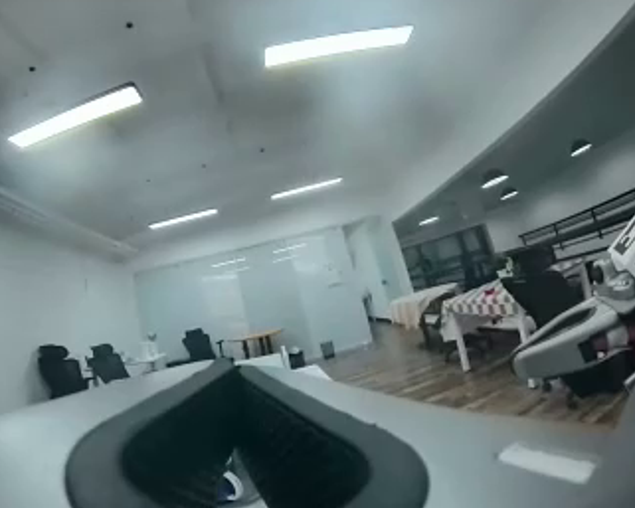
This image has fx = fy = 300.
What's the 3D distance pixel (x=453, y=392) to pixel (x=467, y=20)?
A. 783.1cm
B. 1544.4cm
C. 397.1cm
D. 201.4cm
C. 397.1cm
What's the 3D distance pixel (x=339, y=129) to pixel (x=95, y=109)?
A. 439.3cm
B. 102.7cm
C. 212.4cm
A. 439.3cm
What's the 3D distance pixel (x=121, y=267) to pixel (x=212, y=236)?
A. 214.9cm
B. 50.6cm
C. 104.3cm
A. 214.9cm
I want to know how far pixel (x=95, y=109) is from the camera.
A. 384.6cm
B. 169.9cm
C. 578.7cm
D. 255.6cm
B. 169.9cm
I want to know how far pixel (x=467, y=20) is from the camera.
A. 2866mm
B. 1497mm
A. 2866mm
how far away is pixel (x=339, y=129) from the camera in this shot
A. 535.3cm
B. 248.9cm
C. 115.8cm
A. 535.3cm
